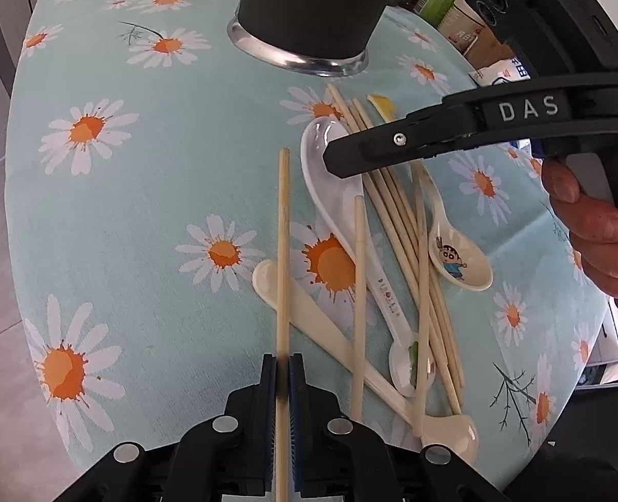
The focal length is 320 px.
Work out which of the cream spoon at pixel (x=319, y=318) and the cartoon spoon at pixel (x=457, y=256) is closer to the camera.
cream spoon
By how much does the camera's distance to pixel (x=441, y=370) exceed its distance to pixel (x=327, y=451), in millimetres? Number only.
77
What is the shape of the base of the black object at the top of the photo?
Round
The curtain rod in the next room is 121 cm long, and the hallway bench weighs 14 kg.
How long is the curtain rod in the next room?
The curtain rod is 121 cm long.
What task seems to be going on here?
A gripper seems to be picking up utensils from the table one at a time.
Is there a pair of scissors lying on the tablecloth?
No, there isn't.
